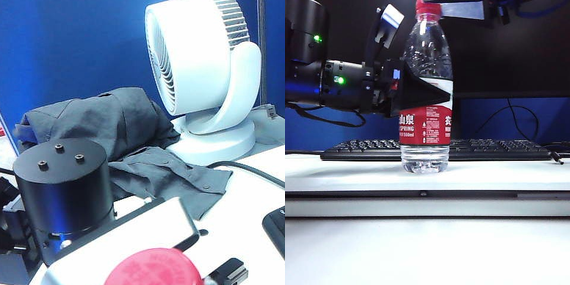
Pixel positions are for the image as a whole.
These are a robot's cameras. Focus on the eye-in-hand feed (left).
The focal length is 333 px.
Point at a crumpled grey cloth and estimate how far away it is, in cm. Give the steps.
Position in the image: (113, 130)
Opposite edges: (50, 104), (223, 190)
Size in pixels = sqrt((223 - 50)^2 + (190 - 104)^2) = 193 px
Real size: about 29.1 cm
Depth = focal length * real size / size in pixels = 333 * 29.1 / 193 = 50.2 cm
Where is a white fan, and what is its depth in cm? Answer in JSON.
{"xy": [201, 71], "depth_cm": 50.7}
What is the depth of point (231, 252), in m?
0.38
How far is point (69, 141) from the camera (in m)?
0.26
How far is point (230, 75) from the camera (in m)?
0.52
